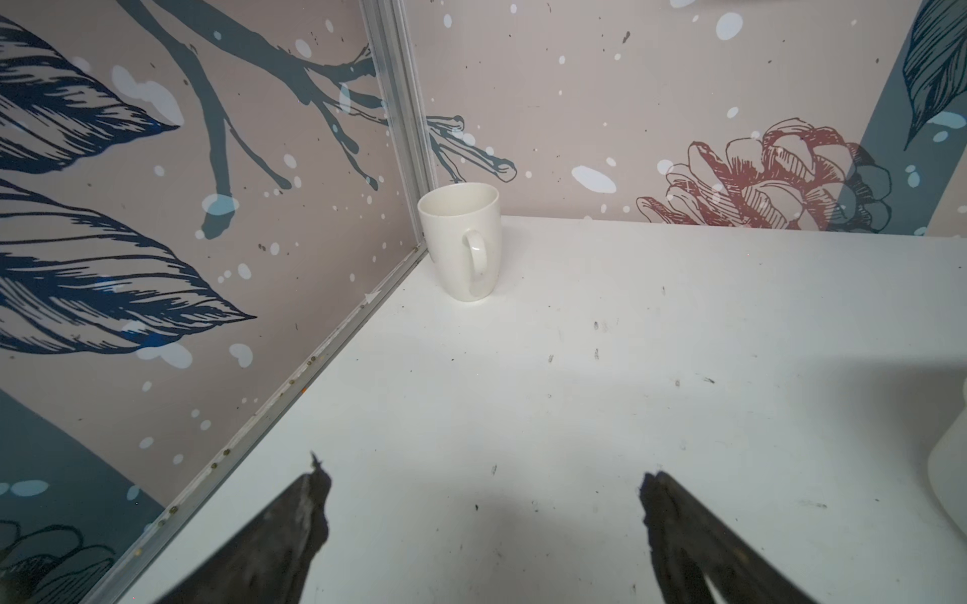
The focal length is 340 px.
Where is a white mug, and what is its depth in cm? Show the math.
Pixel: (460, 250)
Edges: (427, 246), (502, 239)
Apparent span = sqrt((502 - 427)^2 + (246 - 239)^2) = 75 px
True span ≈ 7.4 cm
Distance from the camera = focal length * true span / apparent span = 340 * 7.4 / 75 = 33.5 cm
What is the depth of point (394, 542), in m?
0.202
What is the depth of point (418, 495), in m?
0.222
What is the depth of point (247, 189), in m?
0.323
